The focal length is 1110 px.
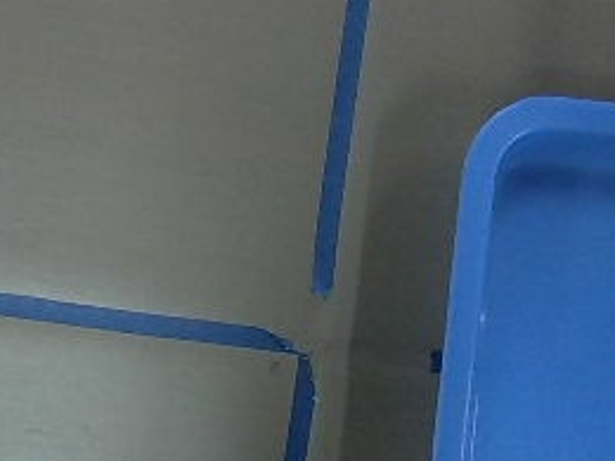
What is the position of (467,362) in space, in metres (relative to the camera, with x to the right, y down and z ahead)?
(0.067, 0.055, 0.460)

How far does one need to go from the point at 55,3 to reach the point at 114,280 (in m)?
0.12

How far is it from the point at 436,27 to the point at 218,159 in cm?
10.9

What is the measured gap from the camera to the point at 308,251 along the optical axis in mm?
487

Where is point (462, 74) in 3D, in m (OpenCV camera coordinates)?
(0.067, -0.067, 0.492)

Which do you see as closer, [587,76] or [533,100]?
[533,100]

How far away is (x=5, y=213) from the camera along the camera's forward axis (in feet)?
1.55

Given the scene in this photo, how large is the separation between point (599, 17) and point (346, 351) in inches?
7.16

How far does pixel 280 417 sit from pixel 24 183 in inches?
5.86

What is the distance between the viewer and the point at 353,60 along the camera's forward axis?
0.49 m

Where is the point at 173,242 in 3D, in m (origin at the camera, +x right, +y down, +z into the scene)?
(-0.058, 0.005, 0.481)

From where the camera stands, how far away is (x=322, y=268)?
1.598 feet

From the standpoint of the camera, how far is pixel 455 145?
0.49m

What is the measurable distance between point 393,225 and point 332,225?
2.7 centimetres

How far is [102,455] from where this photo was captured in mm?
474

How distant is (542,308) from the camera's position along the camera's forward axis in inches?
19.35

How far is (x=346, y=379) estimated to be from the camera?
0.49 meters

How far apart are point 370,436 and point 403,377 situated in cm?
3.0

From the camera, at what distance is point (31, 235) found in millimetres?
475
